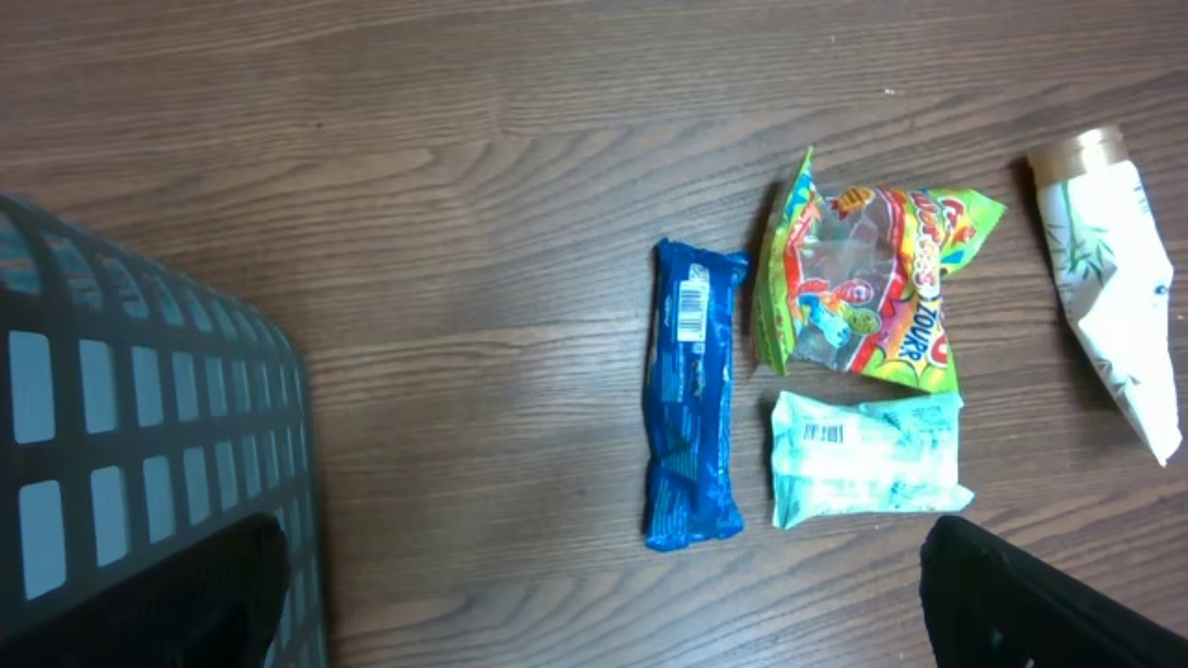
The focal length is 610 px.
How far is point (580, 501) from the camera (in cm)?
38.1
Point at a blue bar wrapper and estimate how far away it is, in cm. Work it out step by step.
Location: (695, 516)
Endpoints: (691, 541), (697, 250)
Apparent size = sqrt((697 - 691)^2 + (541 - 250)^2) = 291 px
Real size: about 17.7 cm
Distance = focal length * real size / apparent size = 610 * 17.7 / 291 = 37.1 cm
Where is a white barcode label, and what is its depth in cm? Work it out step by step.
Location: (695, 288)
Endpoints: (690, 340), (694, 281)
Apparent size = sqrt((694 - 690)^2 + (340 - 281)^2) = 59 px
Real size: about 3.6 cm
Distance = focal length * real size / apparent size = 610 * 3.6 / 59 = 37.2 cm
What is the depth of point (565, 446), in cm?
38.2
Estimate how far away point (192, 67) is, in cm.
38.2
